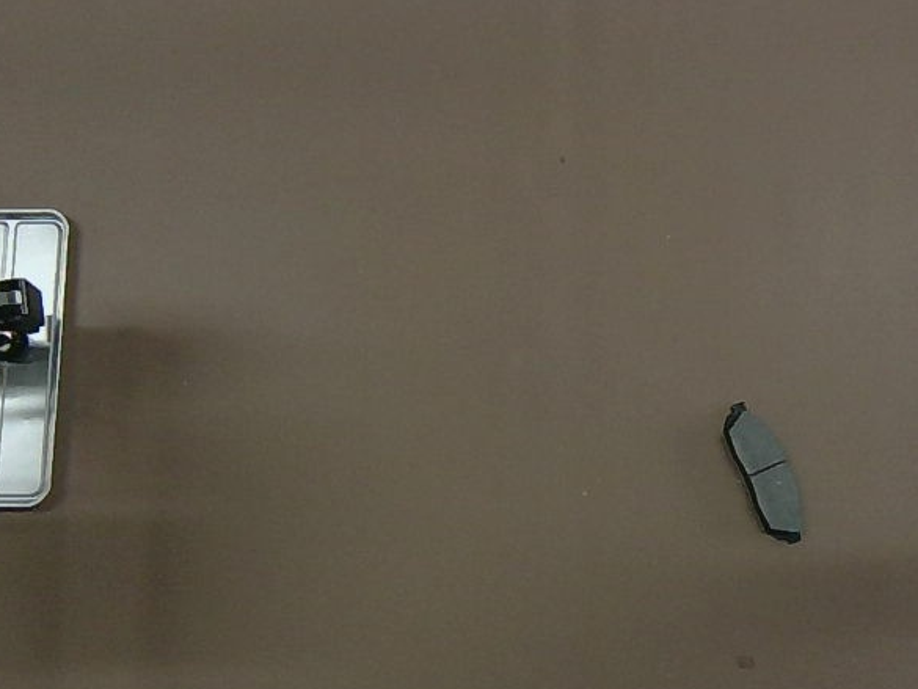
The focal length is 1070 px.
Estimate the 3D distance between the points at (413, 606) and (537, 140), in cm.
39.6
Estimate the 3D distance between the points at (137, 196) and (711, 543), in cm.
55.1
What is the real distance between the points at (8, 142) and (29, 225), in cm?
7.5
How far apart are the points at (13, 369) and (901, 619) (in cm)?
73.7
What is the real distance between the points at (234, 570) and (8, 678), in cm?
18.5
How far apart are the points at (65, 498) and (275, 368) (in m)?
0.192
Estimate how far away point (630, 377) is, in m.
0.879
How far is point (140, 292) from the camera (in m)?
0.886
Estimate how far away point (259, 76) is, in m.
0.911
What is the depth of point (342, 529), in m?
0.858
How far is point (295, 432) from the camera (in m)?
0.868
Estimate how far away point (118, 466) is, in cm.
85.8
